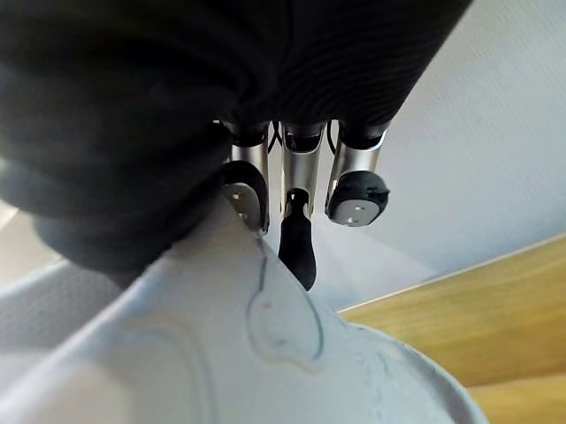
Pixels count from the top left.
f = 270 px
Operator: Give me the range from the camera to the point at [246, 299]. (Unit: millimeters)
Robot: 63
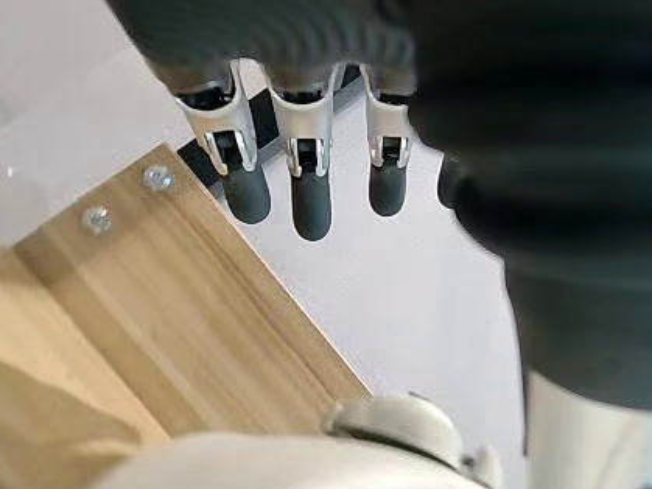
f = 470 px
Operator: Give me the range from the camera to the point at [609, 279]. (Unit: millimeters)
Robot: 47
